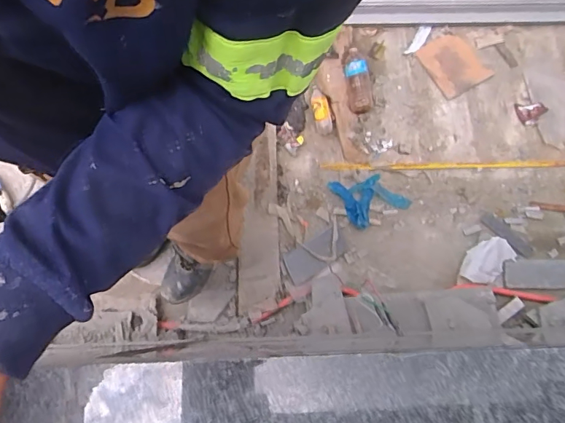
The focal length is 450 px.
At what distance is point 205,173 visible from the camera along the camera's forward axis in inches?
11.59

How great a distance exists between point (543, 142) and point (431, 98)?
0.392 metres

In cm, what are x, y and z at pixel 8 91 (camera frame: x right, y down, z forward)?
(-20.2, -8.9, 32.2)

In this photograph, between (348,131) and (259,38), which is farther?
(348,131)

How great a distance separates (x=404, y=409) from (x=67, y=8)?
0.947ft

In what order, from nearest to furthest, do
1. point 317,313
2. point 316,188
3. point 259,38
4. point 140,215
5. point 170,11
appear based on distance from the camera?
1. point 170,11
2. point 259,38
3. point 140,215
4. point 317,313
5. point 316,188

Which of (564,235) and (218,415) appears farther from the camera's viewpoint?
(564,235)

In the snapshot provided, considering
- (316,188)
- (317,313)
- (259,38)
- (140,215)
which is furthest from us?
(316,188)

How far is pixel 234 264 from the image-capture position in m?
1.451

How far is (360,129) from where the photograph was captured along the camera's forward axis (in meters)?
1.598

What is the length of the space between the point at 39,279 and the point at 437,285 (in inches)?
52.27

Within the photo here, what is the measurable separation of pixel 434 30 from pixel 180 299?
1367 mm

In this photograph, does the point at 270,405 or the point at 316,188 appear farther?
the point at 316,188

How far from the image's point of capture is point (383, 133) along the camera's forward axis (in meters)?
1.586

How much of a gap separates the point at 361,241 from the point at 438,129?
0.499 metres

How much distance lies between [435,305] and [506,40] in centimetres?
108.8

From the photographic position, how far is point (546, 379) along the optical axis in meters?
0.296

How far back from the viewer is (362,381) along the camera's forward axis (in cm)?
29.3

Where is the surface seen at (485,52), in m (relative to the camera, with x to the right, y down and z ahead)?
(0.774, -0.611, 1.735)

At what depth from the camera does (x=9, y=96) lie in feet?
1.078

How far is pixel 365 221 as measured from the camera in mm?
1474

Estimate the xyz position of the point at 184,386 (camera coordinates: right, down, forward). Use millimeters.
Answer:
(-63, 110, 287)

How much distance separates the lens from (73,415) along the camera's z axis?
27.9 cm
